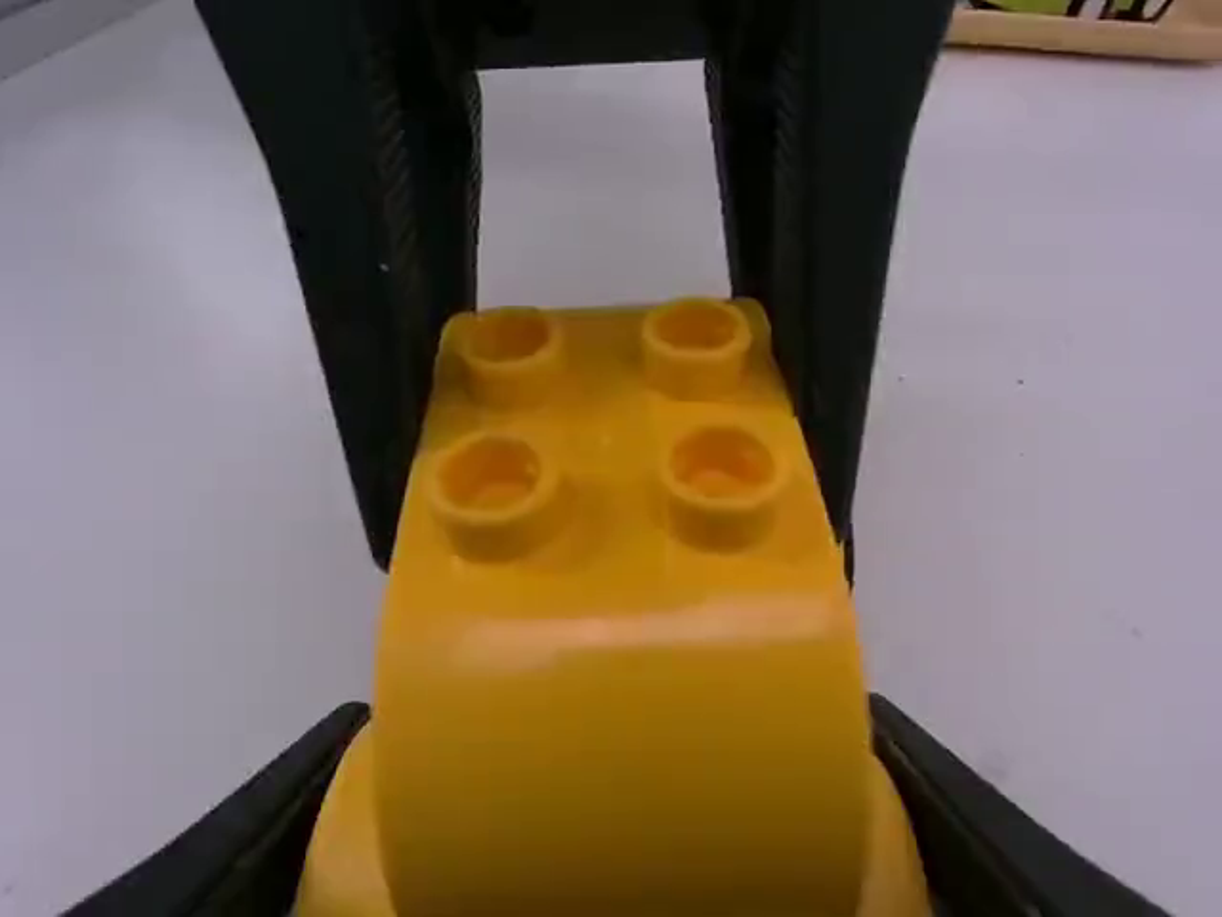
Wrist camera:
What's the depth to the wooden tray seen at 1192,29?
32.5 cm
